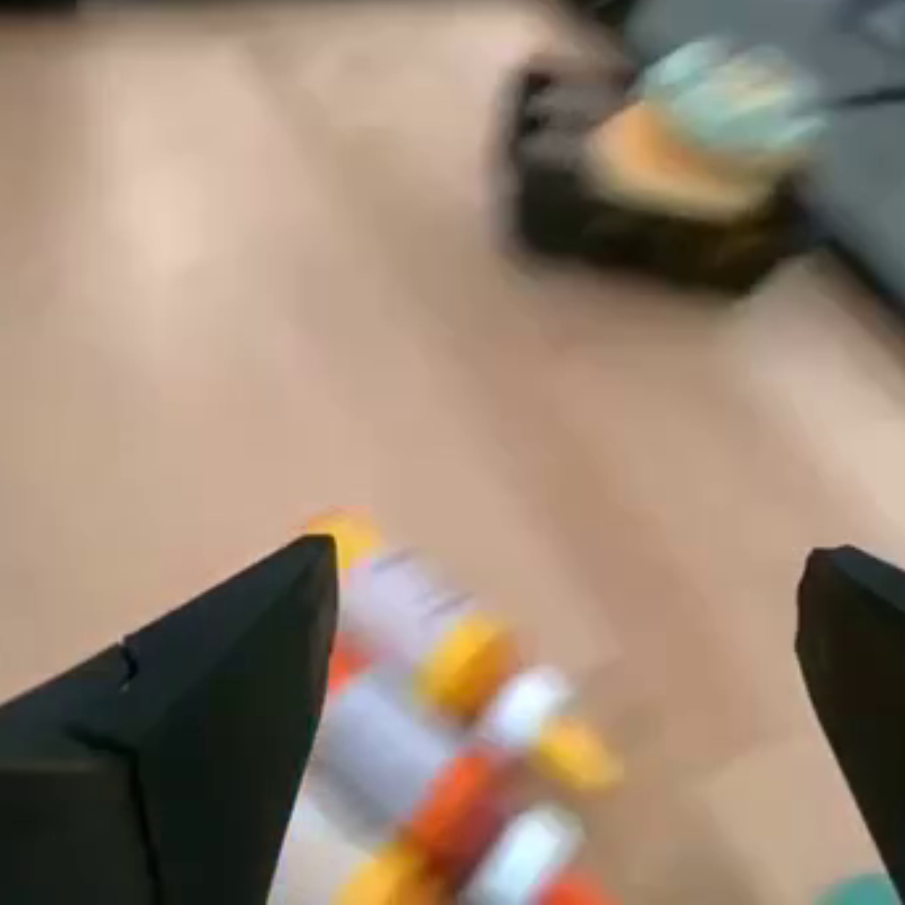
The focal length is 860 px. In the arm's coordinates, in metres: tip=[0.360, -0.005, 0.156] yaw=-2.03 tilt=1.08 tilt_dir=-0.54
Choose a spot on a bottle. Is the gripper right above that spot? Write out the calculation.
Bottle: pixel (406, 614)
Spot straight below the gripper: (442, 866)
Error right in the image ~ -0.014 m
Error up in the image ~ 0.069 m
Image right, in the arm's axes = (cos(yaw), sin(yaw)) = (cos(-2.03), sin(-2.03)) = (-0.443, -0.896)
Image up, in the arm's axes = (-sin(yaw), cos(yaw)) = (0.896, -0.443)
Move = error right * image right + error up * image up = -0.014 * (-0.443, -0.896) + 0.069 * (0.896, -0.443) = (0.068, -0.018) m
Target = tip + move = (0.360, -0.005) + (0.068, -0.018) = (0.428, -0.023) m
Distance to move = sqrt(0.068**2 + (-0.018)**2) = 0.070 m
Lined up (within 0.02 m)? 0.070 >= 0.02, so no
